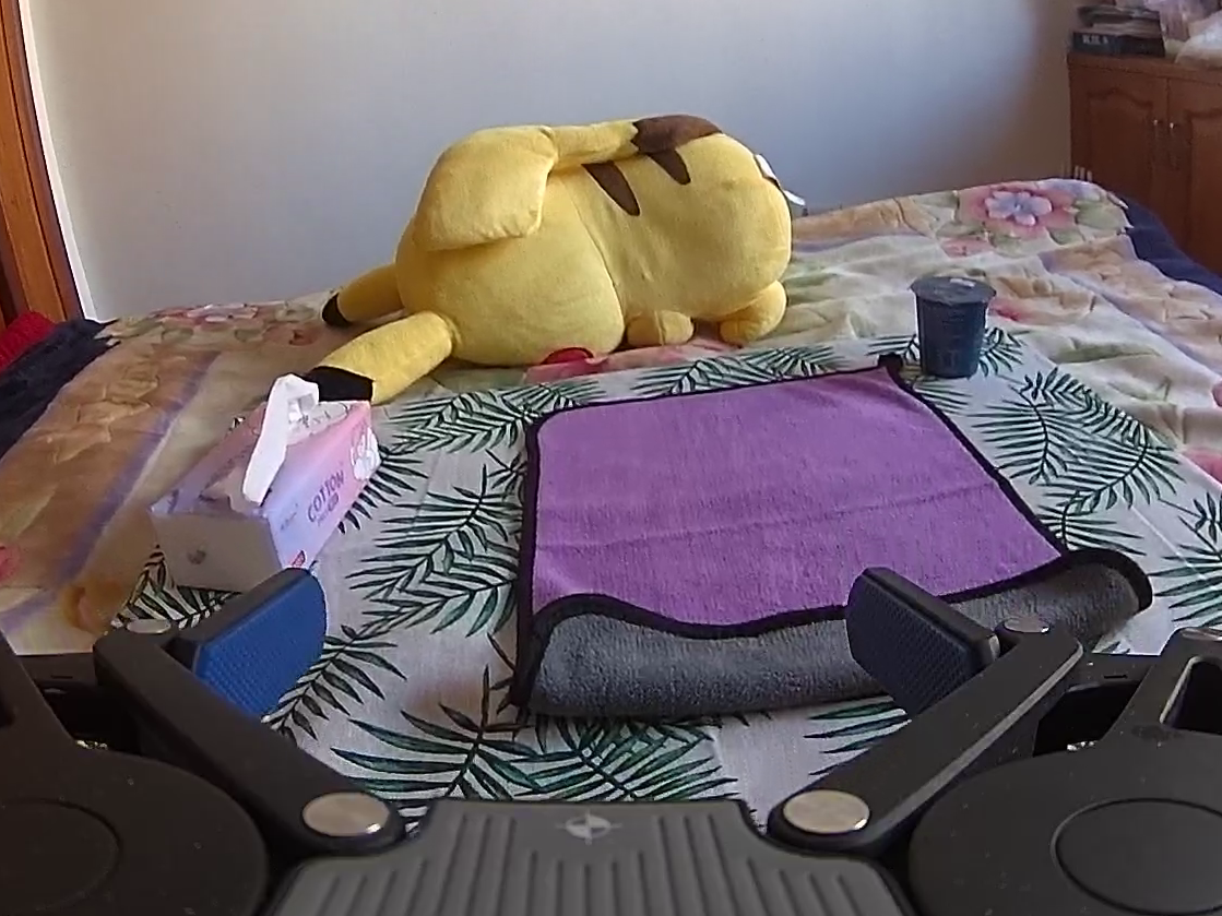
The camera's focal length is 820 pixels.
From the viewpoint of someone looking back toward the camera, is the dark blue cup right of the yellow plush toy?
No.
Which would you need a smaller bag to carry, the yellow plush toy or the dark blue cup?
The dark blue cup.
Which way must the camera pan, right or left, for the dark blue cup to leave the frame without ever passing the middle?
Left.
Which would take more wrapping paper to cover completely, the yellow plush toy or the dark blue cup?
The yellow plush toy.
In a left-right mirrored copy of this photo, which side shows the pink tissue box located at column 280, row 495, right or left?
Right.
